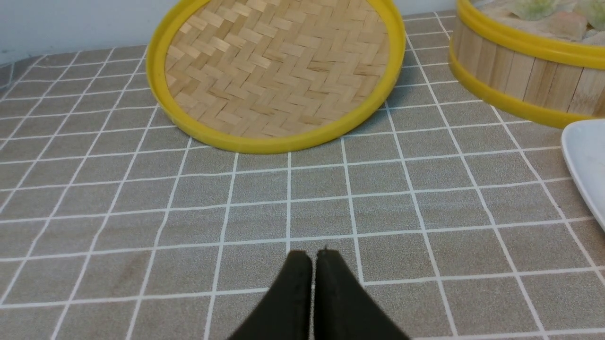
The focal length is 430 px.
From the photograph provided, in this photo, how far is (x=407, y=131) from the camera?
0.387m

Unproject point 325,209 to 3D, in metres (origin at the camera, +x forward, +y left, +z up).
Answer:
(0.321, -0.016, -0.026)

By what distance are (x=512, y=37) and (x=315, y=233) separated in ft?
0.773

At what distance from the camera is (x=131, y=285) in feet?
0.917

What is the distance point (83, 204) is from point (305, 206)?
0.583 feet

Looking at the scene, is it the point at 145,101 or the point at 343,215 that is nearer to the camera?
the point at 343,215

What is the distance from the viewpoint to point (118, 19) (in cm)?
55.4

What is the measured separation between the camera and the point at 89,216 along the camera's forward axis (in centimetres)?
33.1

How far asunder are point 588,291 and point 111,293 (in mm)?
293

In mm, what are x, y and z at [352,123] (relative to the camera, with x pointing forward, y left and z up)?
(381, -43, 47)

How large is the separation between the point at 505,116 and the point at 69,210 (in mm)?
381

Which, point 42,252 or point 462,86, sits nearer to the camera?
point 42,252

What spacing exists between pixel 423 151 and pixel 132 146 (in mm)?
264

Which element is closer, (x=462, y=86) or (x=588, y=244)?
(x=588, y=244)

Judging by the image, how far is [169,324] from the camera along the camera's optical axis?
0.842ft

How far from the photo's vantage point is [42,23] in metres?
0.550

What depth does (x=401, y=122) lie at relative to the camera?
0.398m

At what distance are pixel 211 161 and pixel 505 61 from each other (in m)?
0.271

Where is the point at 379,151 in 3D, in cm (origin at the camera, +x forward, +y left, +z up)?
(36.8, -6.5, 2.0)

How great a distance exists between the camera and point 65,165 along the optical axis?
0.382 meters

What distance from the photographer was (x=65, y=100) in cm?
47.1
